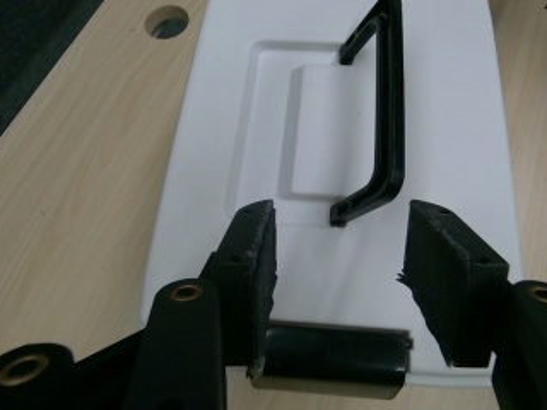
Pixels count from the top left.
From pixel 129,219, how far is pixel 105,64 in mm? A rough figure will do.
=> 184
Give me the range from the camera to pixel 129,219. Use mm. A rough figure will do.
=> 347
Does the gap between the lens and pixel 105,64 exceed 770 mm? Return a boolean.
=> False
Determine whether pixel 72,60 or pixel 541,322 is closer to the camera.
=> pixel 541,322
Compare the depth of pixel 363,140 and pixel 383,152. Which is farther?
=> pixel 363,140
